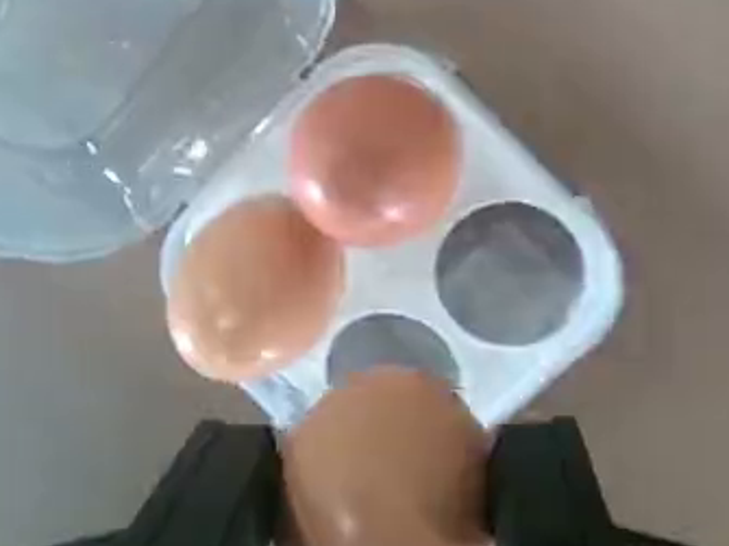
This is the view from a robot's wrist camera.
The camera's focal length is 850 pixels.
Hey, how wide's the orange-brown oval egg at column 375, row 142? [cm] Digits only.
4.2
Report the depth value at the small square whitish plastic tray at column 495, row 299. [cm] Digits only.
25.2
